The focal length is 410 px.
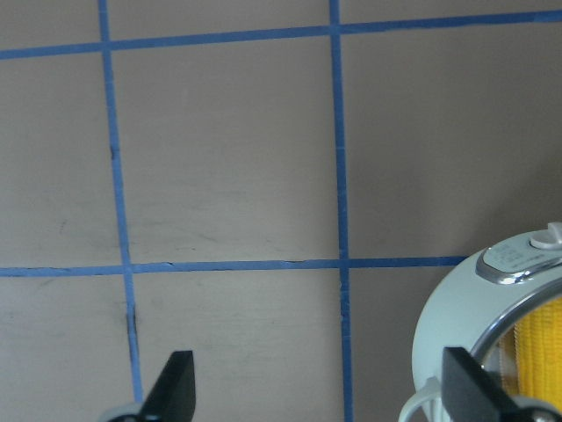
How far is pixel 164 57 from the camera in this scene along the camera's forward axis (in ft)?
1.369

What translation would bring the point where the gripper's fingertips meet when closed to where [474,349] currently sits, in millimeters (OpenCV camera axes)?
(123, 40, 127)

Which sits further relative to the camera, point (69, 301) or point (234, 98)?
point (69, 301)

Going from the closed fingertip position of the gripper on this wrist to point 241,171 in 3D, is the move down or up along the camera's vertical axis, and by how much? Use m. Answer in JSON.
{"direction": "up", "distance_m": 0.099}

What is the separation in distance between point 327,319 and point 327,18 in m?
0.310

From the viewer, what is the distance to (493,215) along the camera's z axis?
0.413m

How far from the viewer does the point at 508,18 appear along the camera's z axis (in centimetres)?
39.2

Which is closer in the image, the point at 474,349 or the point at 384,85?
the point at 474,349

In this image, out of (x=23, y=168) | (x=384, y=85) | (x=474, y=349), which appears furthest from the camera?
(x=23, y=168)

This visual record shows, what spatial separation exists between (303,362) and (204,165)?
0.781 ft

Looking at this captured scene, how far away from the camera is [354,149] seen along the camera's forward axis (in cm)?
41.5

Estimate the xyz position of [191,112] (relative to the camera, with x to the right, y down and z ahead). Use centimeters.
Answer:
(-9.7, -10.1, 42.2)

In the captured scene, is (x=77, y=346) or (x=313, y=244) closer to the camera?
(x=313, y=244)

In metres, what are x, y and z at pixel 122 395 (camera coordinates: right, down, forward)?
(-0.185, 0.210, 0.461)

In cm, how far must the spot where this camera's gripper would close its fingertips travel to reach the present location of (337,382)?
31.4

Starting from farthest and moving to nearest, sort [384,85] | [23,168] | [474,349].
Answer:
1. [23,168]
2. [384,85]
3. [474,349]

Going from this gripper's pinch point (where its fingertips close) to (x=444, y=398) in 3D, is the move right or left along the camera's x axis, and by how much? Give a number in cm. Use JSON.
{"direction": "right", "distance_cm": 4.5}

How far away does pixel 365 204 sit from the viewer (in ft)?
1.380

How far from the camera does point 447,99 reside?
40.4 cm

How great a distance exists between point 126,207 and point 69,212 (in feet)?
0.212

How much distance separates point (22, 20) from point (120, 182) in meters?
0.196

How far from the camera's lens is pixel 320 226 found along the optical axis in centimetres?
42.6

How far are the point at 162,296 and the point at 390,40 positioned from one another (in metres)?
0.357

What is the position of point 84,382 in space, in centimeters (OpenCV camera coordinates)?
(-22.9, 19.7, 46.3)

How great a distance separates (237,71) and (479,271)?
0.294 meters

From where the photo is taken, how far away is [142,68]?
1.377 feet

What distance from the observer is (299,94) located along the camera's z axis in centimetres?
41.3
